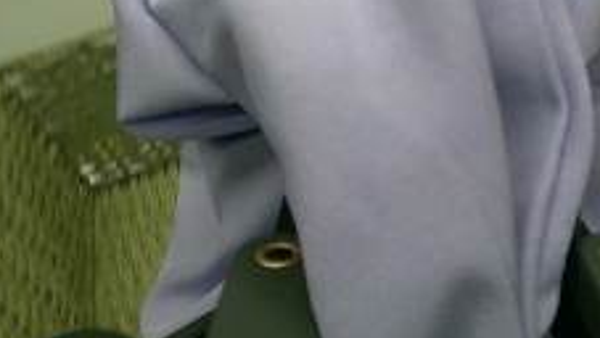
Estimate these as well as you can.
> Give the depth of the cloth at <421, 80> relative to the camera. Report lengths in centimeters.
I'd say 6.7 centimetres.
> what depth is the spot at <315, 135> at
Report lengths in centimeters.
6.7 centimetres.
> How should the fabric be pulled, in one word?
Gently
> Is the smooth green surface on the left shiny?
It isn't smooth; it looks woven.
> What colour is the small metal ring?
The small metal ring is gold.
